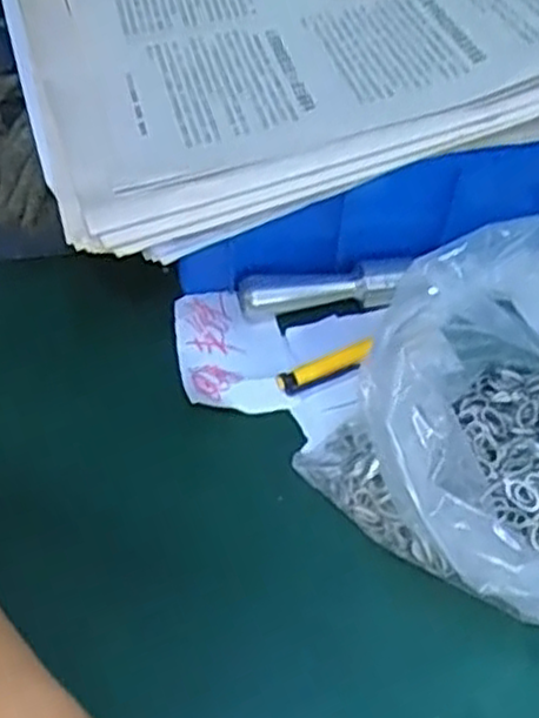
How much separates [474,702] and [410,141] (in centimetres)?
22.3

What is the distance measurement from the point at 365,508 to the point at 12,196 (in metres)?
0.209

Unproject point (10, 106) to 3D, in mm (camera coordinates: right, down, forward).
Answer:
(-125, -121, 406)

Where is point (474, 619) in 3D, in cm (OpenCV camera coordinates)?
(8.4, 10.8, 34.1)

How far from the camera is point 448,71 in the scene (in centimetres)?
35.9

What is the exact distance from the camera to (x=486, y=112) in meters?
0.342

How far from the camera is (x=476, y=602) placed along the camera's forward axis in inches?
13.55

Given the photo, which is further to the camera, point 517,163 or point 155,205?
point 517,163

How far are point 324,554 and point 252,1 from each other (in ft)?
0.866

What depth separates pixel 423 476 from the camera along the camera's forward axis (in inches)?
11.36

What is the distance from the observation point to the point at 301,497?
14.64 inches

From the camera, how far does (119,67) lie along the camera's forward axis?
0.394 meters

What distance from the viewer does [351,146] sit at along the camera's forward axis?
345mm

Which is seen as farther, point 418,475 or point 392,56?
point 392,56

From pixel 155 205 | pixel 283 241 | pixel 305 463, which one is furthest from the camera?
pixel 283 241

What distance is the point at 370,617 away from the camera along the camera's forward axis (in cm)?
34.9

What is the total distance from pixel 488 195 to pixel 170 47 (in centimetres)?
16.9

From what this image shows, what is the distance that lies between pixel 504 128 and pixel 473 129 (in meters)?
0.014

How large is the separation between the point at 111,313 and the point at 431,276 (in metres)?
0.169

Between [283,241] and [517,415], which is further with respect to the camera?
[283,241]

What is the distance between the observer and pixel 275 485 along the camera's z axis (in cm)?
37.3

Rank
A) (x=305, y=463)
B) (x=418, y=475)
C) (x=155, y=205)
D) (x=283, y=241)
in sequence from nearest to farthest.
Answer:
1. (x=418, y=475)
2. (x=155, y=205)
3. (x=305, y=463)
4. (x=283, y=241)

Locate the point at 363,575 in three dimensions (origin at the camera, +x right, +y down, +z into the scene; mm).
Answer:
(40, 94, 359)
